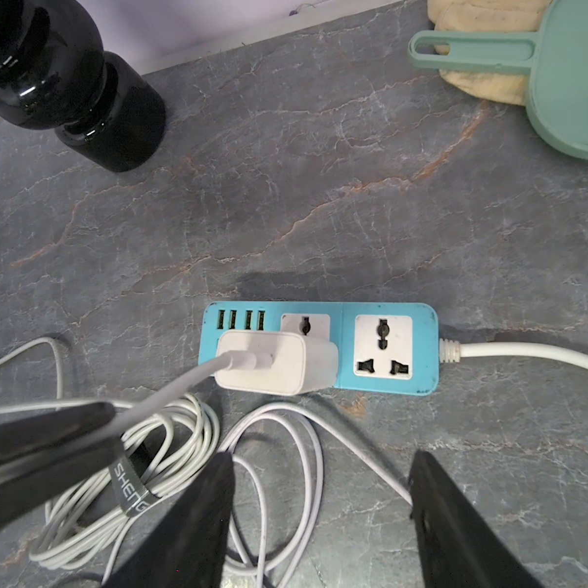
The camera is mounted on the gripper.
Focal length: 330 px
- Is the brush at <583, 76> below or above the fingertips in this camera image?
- above
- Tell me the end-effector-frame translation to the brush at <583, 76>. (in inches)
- right 6.3 in / up 4.2 in / forward 6.7 in
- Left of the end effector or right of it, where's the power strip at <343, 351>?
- right
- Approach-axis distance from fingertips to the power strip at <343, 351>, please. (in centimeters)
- 10.0 cm
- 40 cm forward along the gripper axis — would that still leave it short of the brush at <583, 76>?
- no
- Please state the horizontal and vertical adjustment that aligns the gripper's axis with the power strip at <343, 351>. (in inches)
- right 0.6 in / down 1.3 in
